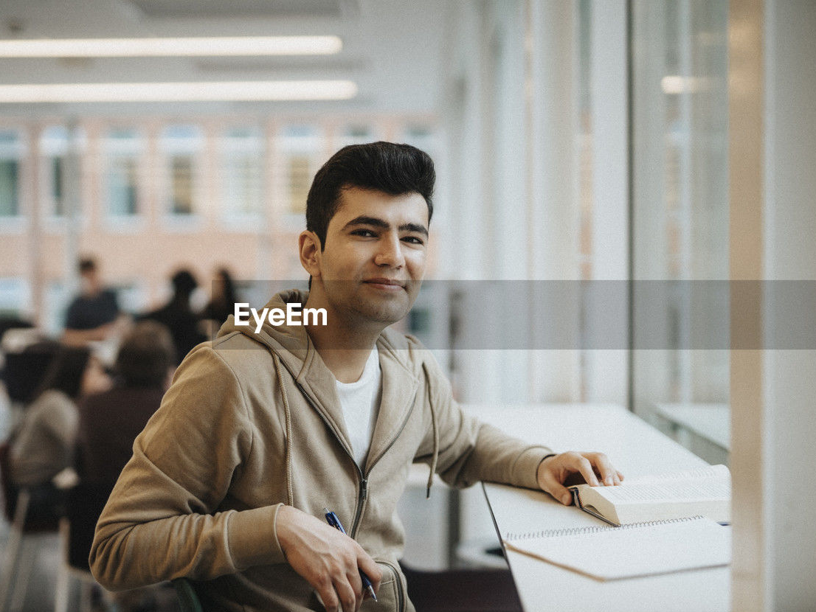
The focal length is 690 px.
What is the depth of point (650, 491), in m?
1.140
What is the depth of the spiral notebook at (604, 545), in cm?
100.4
